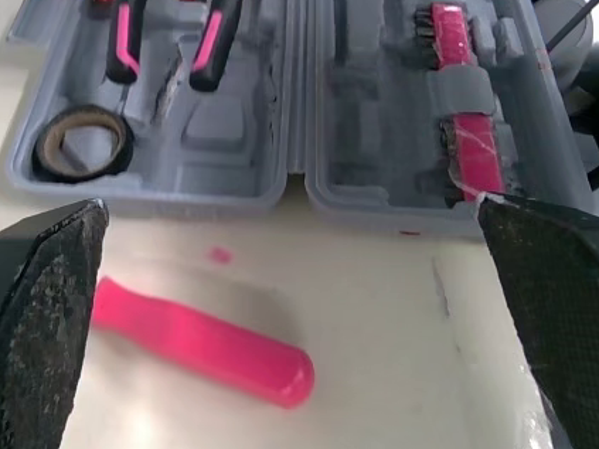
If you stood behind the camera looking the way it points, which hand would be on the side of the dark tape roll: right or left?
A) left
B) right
A

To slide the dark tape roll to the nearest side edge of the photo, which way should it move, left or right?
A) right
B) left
B

